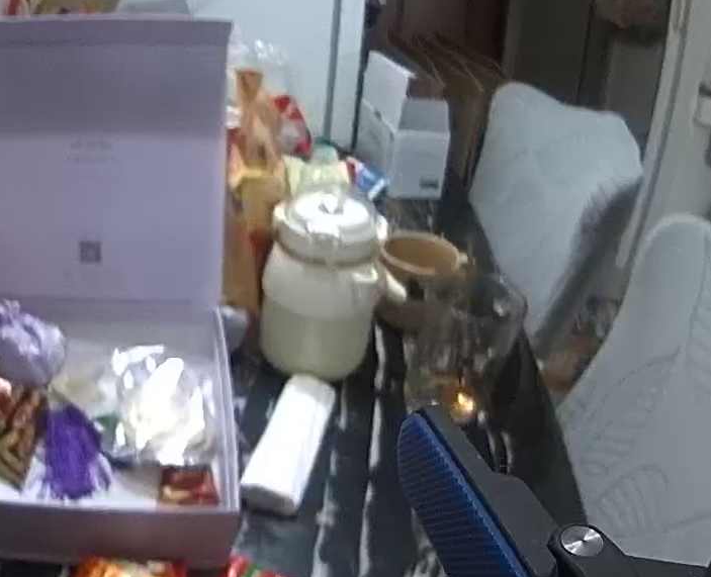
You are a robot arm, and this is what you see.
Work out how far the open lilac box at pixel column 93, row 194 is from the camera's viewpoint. 0.475m.
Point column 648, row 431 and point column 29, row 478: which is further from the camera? Point column 648, row 431.
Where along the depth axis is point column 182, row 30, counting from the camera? 0.452m.
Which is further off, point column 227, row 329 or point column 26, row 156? Point column 227, row 329.
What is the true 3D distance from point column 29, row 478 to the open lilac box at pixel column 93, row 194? 0.237m.
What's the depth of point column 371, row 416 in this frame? 0.522m.
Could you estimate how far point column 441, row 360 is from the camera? 0.504m.
